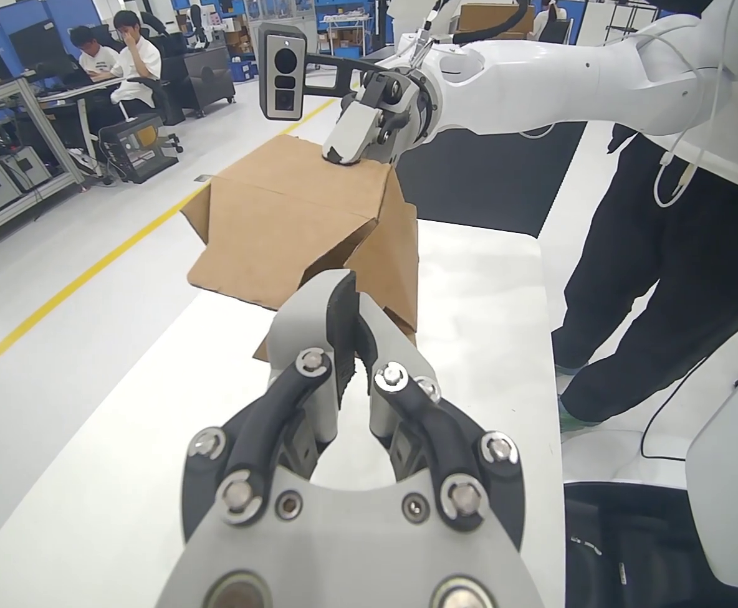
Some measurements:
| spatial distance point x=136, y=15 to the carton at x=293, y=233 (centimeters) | 362 |
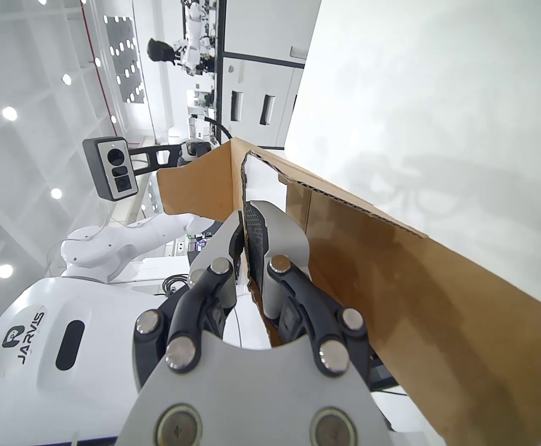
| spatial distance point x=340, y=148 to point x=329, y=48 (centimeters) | 22 |
